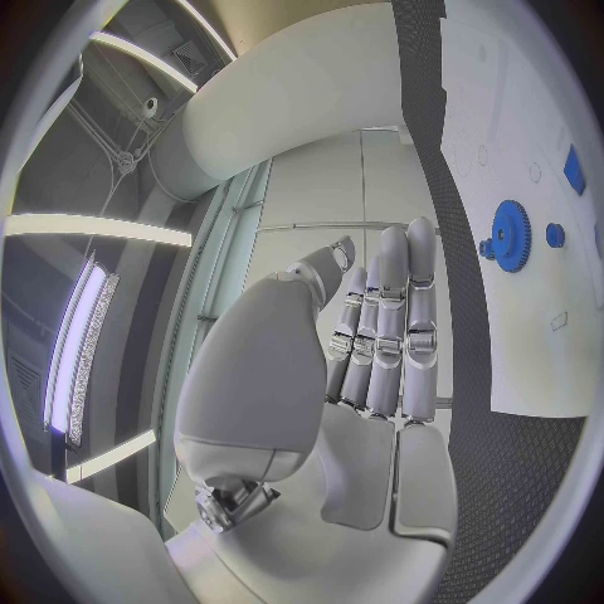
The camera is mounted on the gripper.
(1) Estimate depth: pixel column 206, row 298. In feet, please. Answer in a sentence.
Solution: Along the camera's viewing axis, pixel column 206, row 298 is 6.2 feet out.
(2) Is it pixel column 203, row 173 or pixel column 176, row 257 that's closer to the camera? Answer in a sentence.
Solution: Between pixel column 203, row 173 and pixel column 176, row 257, the one that comes first in depth is pixel column 203, row 173.
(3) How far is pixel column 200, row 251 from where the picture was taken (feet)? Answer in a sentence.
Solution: As far as I can tell, pixel column 200, row 251 is 5.9 feet from the camera.
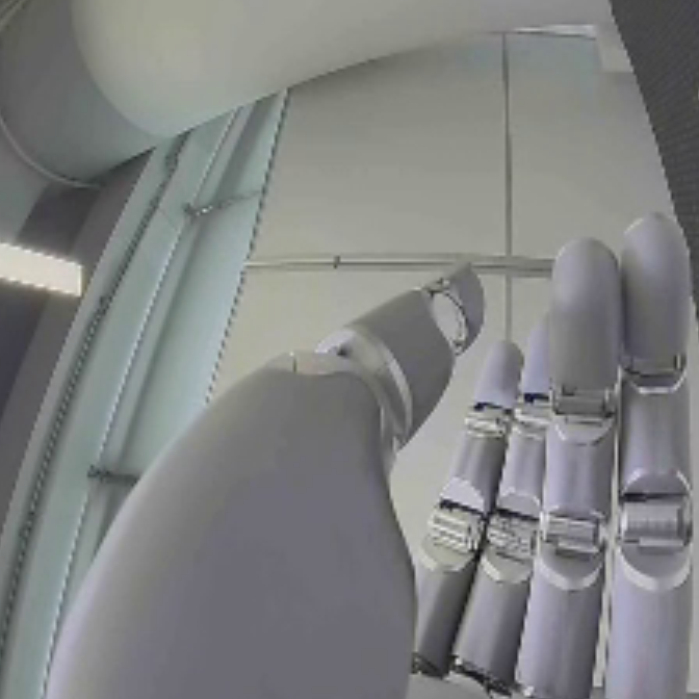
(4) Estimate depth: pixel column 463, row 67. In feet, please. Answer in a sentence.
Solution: Along the camera's viewing axis, pixel column 463, row 67 is 5.4 feet out.
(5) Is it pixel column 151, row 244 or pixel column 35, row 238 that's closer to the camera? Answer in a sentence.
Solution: Between pixel column 151, row 244 and pixel column 35, row 238, the one that comes first in depth is pixel column 35, row 238.
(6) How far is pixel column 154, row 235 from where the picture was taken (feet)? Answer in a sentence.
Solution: As far as I can tell, pixel column 154, row 235 is 7.1 feet from the camera.
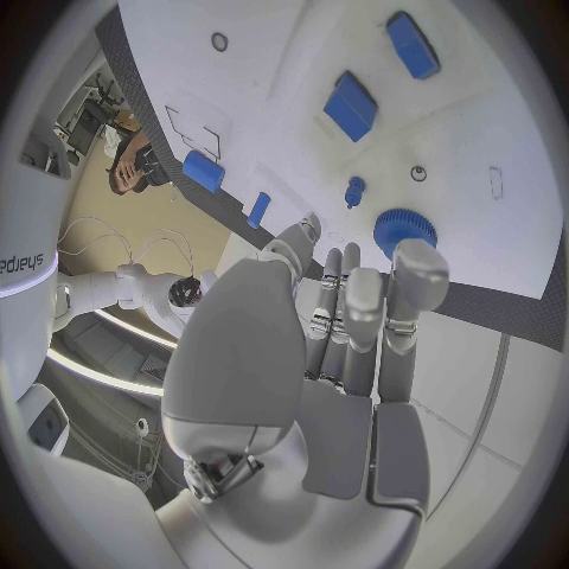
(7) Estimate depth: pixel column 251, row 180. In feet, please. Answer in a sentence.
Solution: Along the camera's viewing axis, pixel column 251, row 180 is 0.6 feet out.
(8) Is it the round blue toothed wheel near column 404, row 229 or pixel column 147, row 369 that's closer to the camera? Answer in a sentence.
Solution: Between the round blue toothed wheel near column 404, row 229 and pixel column 147, row 369, the one that comes first in depth is the round blue toothed wheel near column 404, row 229.
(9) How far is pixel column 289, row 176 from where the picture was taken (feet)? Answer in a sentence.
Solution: As far as I can tell, pixel column 289, row 176 is 0.5 feet from the camera.
